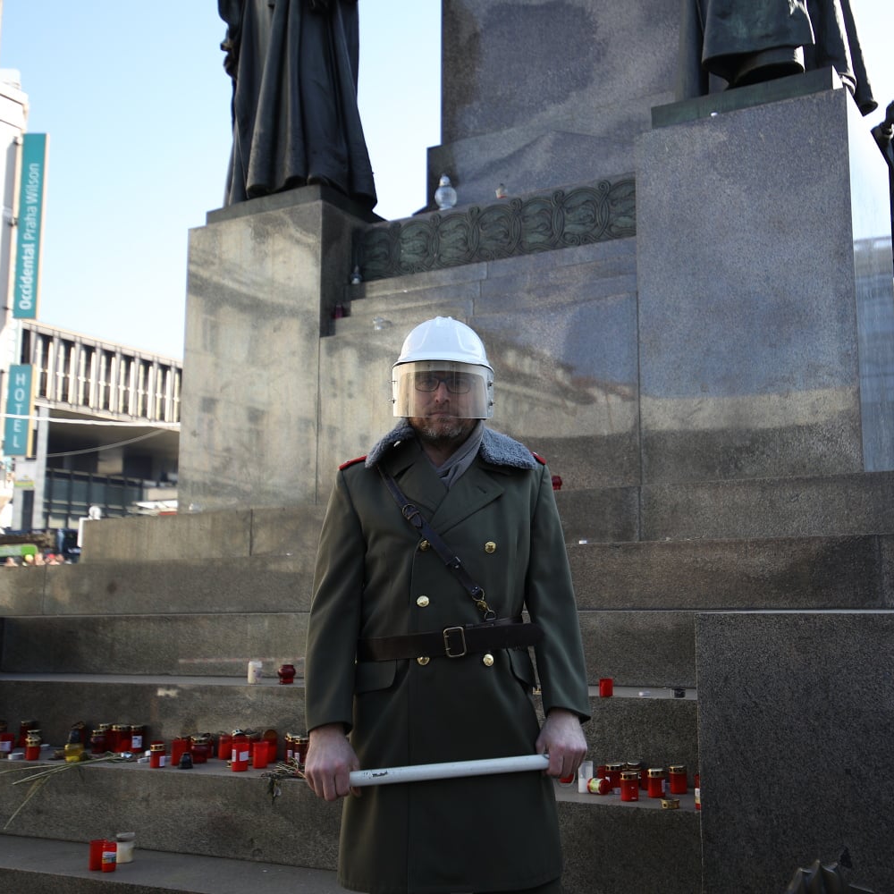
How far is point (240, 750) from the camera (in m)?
4.902
